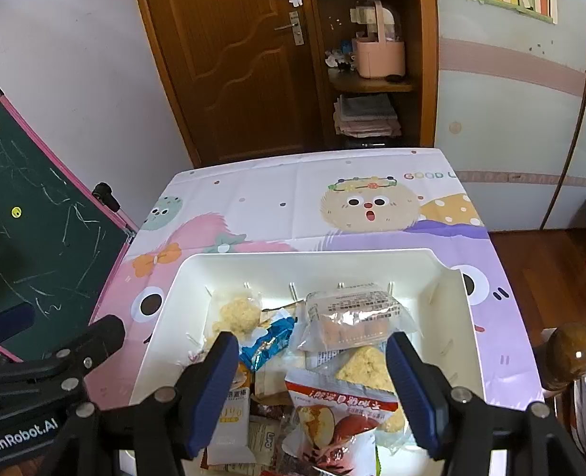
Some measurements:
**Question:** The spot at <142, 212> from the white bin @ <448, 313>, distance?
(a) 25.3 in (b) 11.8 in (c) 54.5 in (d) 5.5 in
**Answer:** (c) 54.5 in

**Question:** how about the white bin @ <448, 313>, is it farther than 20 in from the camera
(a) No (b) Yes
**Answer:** (a) No

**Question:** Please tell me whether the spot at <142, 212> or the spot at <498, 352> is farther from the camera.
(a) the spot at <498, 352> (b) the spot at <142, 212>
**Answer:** (b) the spot at <142, 212>

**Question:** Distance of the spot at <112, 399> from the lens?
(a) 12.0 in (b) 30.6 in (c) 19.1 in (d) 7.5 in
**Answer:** (a) 12.0 in

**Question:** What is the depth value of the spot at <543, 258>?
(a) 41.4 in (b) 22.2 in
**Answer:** (a) 41.4 in

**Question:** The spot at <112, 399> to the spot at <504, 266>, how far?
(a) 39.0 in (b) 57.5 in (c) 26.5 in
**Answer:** (b) 57.5 in

